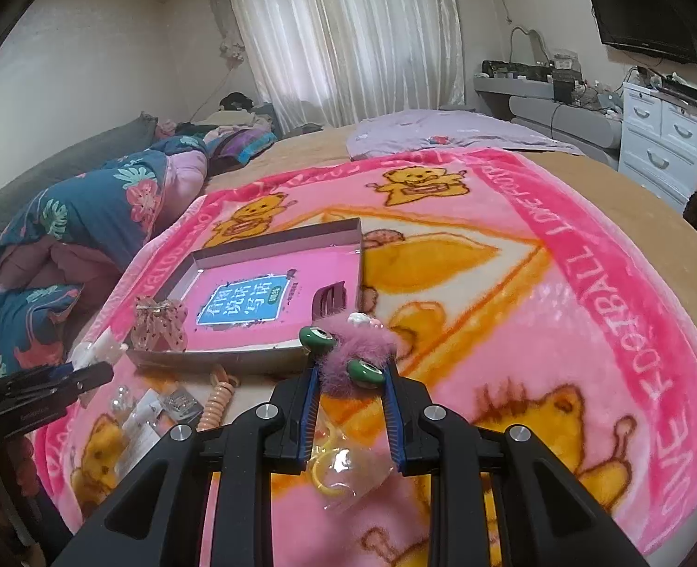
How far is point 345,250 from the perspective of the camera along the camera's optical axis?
1.313ft

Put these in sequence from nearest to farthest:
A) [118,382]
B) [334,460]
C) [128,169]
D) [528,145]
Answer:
1. [334,460]
2. [118,382]
3. [128,169]
4. [528,145]

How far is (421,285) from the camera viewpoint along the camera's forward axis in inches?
12.14

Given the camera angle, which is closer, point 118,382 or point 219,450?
point 219,450

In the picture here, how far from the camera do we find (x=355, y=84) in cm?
216.4

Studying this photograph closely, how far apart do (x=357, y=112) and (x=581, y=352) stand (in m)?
2.72

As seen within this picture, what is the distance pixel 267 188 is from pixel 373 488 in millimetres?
731

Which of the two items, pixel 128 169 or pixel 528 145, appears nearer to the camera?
pixel 128 169

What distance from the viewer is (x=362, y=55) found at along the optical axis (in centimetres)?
197.2

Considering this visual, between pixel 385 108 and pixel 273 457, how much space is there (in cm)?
285.2

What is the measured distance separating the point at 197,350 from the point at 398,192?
441mm

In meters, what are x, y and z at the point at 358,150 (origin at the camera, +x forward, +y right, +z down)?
(0.865, 0.032, -0.437)

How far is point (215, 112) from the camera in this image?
6.585 feet

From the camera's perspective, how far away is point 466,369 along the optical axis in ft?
0.70

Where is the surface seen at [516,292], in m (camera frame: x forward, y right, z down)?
(0.266, 0.179, 0.009)

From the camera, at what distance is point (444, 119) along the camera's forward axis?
116.5 cm

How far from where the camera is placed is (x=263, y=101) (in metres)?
2.26

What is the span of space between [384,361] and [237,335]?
0.24 metres

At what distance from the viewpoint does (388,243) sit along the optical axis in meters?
0.39

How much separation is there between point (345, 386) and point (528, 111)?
7.668 feet

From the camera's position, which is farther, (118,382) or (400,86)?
(400,86)

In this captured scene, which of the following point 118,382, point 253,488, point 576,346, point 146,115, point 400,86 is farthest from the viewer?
point 400,86

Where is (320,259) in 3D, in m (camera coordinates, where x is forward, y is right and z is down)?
(0.397, -0.040, -0.034)
